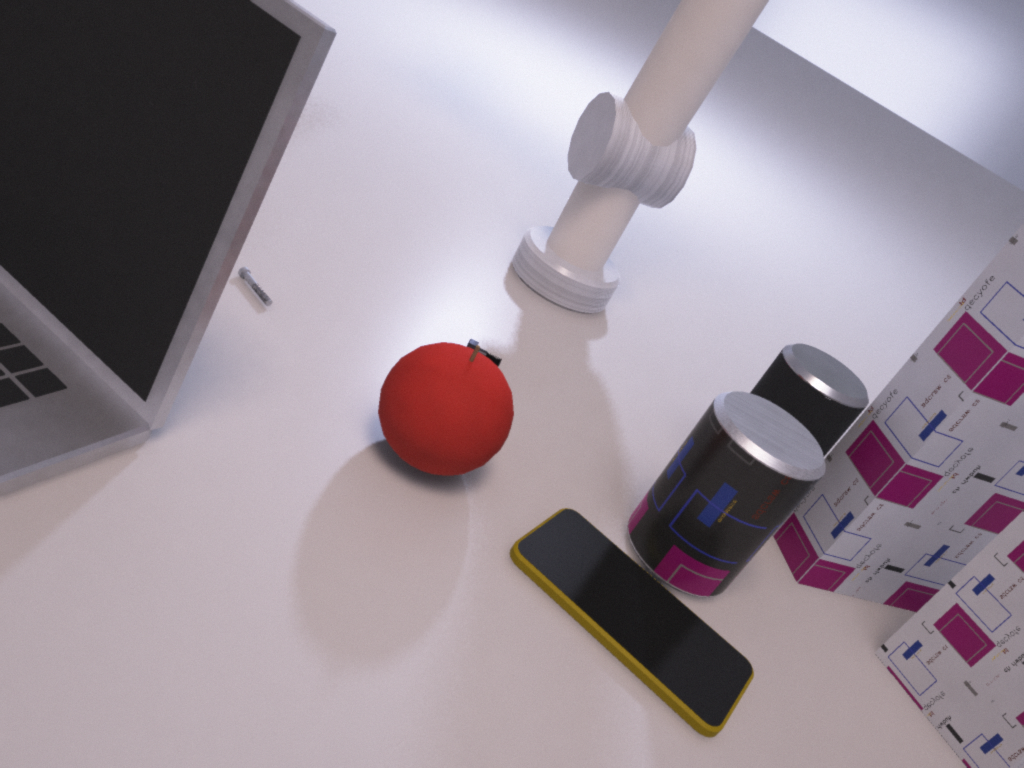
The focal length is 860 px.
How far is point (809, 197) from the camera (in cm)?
167.9
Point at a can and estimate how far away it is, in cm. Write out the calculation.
Position in the image: (724, 493)
Opposite edges: (653, 574), (788, 413)
Apparent size = sqrt((788 - 653)**2 + (574 - 413)**2) = 210 px
Real size ~ 12.6 cm
Depth = focal length * real size / apparent size = 860 * 12.6 / 210 = 51.6 cm
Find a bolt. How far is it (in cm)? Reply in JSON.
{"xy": [254, 285], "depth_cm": 57.1}
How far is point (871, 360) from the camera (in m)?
1.041
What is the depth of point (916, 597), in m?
0.610
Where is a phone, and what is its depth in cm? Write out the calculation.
Position in the image: (636, 619)
Opposite edges: (538, 526), (735, 707)
Apparent size = sqrt((735 - 538)**2 + (707 - 526)**2) = 268 px
Real size ~ 14.2 cm
Depth = focal length * real size / apparent size = 860 * 14.2 / 268 = 45.6 cm
